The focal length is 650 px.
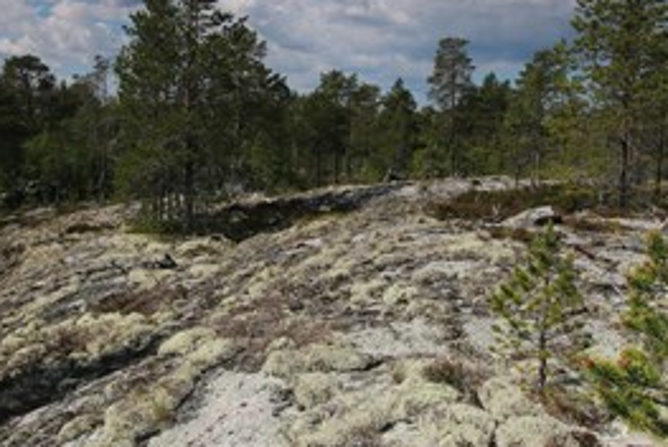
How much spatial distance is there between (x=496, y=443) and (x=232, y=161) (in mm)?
24355

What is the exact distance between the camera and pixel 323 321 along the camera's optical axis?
12.1 m

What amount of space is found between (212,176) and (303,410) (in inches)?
852

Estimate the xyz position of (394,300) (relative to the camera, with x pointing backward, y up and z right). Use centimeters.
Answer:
(-1276, -141, 103)

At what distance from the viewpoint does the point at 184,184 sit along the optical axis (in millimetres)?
28587

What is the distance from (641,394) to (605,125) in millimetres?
23081

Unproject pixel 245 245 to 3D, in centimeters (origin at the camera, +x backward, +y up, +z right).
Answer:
(-2302, -73, -328)

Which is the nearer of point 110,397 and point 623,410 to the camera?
point 623,410

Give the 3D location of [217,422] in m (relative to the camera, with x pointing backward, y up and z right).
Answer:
(-8.94, -2.69, -1.65)

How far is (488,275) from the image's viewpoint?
13639 mm

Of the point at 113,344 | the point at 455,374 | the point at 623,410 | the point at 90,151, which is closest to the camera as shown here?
the point at 623,410

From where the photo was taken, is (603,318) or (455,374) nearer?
(455,374)

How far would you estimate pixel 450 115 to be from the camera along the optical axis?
61.9 meters

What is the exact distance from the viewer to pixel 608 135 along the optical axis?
26262mm

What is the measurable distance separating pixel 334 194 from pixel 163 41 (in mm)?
15901

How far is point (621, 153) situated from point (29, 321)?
71.9 feet

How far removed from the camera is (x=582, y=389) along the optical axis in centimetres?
897

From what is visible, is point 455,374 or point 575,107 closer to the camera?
point 455,374

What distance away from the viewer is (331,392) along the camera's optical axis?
9185 mm

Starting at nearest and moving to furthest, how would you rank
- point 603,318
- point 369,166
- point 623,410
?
point 623,410
point 603,318
point 369,166

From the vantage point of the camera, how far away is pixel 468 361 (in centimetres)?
981

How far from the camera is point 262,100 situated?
1526 inches

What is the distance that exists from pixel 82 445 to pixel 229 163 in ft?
72.9
